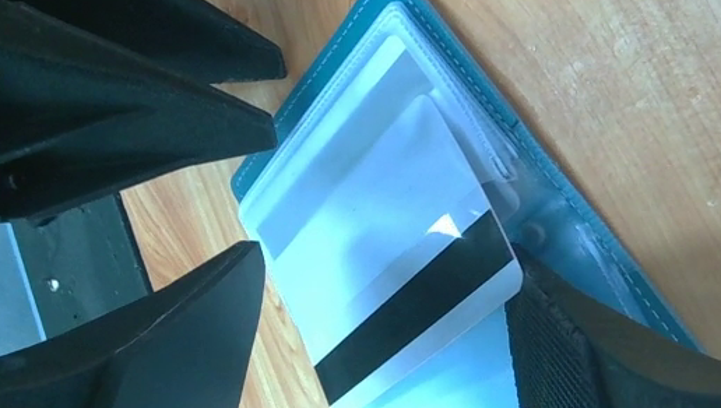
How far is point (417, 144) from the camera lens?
0.153 metres

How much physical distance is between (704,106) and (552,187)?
38 mm

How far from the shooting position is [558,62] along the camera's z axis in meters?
0.137

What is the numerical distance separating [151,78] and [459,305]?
9.6cm

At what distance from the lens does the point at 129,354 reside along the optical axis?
8.3 centimetres

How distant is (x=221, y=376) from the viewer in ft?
0.390

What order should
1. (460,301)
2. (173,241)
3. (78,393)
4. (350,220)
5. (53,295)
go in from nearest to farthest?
(78,393), (460,301), (350,220), (173,241), (53,295)

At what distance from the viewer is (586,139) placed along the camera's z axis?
136mm

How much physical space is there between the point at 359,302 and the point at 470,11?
8.4 centimetres

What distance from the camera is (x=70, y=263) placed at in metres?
0.324

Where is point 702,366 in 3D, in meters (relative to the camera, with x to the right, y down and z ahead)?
(0.042, 0.020, 0.072)

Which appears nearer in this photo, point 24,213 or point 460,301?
point 460,301

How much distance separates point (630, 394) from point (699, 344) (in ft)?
0.257

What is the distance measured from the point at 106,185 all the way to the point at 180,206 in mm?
76

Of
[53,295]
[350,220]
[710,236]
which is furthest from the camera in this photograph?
[53,295]

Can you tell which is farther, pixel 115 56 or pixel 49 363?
pixel 115 56

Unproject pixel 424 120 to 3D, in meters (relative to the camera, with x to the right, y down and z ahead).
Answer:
(0.016, -0.021, 0.151)

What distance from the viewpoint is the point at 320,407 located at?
8.42 inches

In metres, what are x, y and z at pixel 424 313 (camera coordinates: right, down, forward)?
(0.016, 0.028, 0.154)

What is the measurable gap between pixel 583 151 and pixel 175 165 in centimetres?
11.5

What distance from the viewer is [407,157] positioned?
15.5cm

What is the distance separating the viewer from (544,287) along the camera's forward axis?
0.108 metres

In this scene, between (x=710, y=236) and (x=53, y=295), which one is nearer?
(x=710, y=236)
